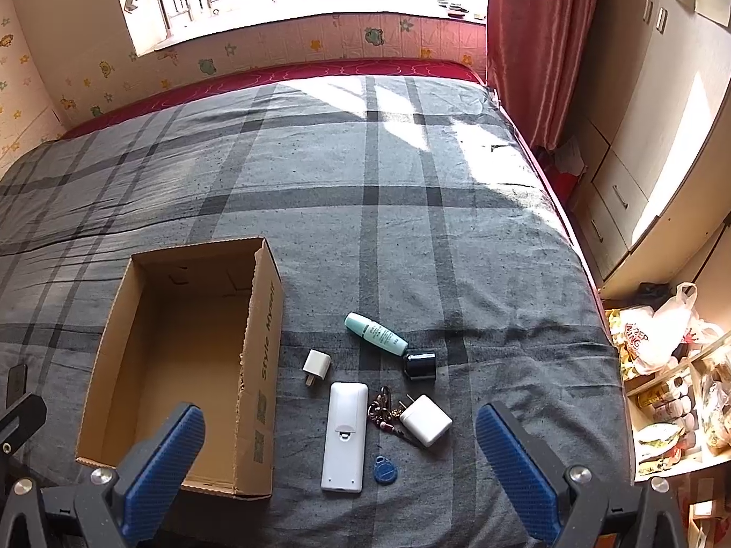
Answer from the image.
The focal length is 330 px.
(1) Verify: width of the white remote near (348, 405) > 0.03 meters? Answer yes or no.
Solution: yes
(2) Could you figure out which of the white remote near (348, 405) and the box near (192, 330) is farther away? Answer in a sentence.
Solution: Between the white remote near (348, 405) and the box near (192, 330), the greater distance from the camera belongs to the box.
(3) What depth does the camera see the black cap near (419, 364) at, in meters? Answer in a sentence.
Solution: From the viewpoint of this photo, the black cap near (419, 364) is 0.385 meters away.
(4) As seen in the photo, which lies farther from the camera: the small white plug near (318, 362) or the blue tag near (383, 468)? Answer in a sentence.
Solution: Between the small white plug near (318, 362) and the blue tag near (383, 468), the more distant from the lens is the small white plug.
